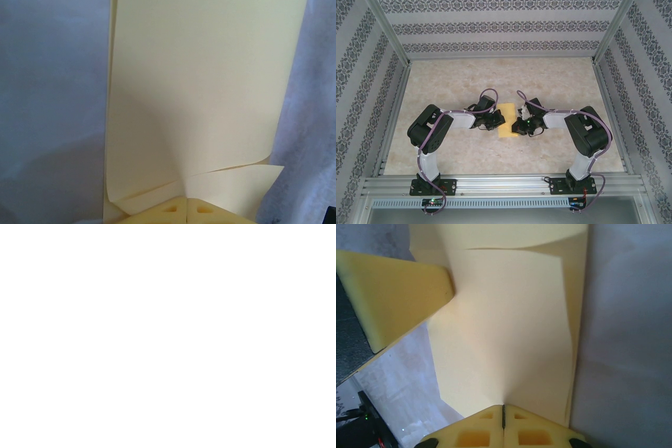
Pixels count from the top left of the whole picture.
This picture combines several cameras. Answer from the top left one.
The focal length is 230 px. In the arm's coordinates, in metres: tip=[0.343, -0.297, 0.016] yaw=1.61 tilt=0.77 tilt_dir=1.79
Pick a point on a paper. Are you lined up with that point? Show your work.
Paper: pixel (201, 70)
Where the gripper would land if lowered straight down: (183, 207)
Offset right in the picture ≈ 0.006 m
Offset up in the picture ≈ 0.054 m
Picture right, in the arm's axes = (cos(yaw), sin(yaw)) = (cos(1.61), sin(1.61)) = (-0.039, 0.999)
Picture up, in the arm's axes = (-sin(yaw), cos(yaw)) = (-0.999, -0.039)
Move = offset right × picture right + offset up × picture up = 0.006 × (-0.039, 0.999) + 0.054 × (-0.999, -0.039) = (-0.054, 0.004) m
New position = tip + move = (0.343, -0.297) + (-0.054, 0.004) = (0.289, -0.293) m
Length of the move = √((-0.054)² + 0.004²) = 0.054 m
Lined up (within 0.02 m)? 0.054 ≥ 0.02, so no
